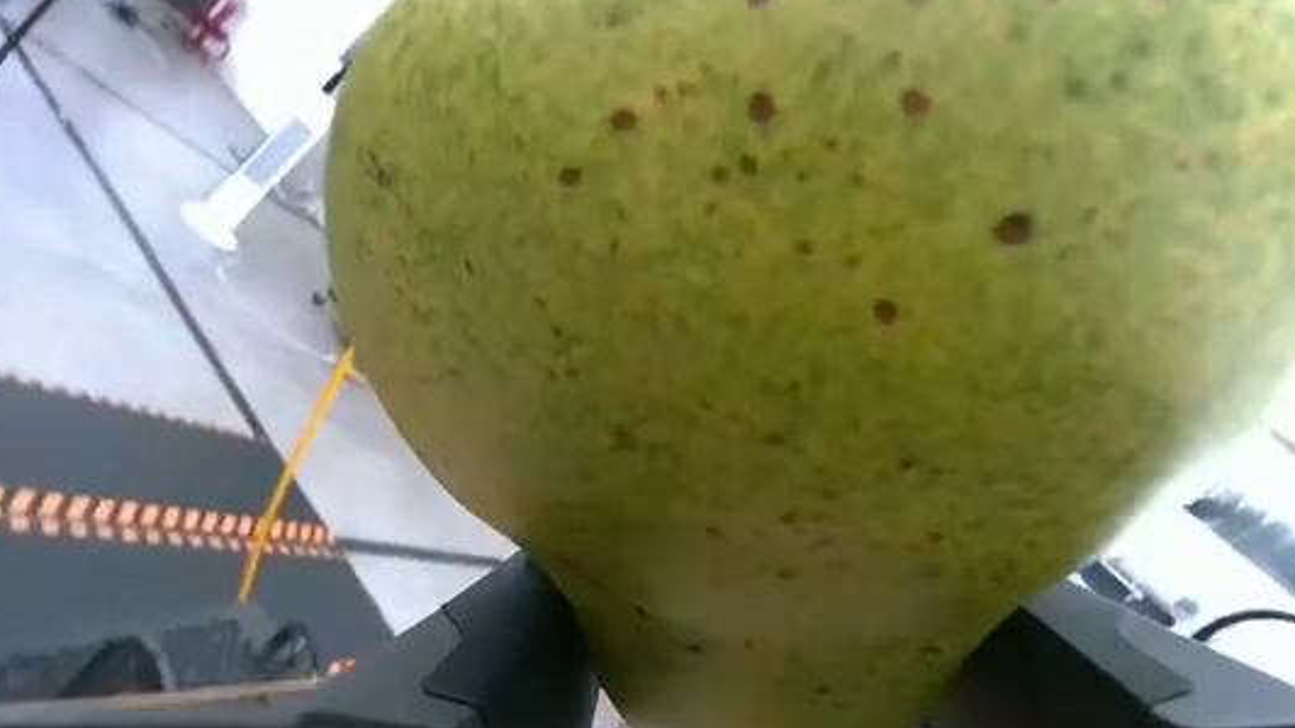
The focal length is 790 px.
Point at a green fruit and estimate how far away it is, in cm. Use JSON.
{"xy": [843, 259], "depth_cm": 4.5}
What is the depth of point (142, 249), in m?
3.275
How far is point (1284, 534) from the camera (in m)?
3.510
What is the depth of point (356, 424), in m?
3.693
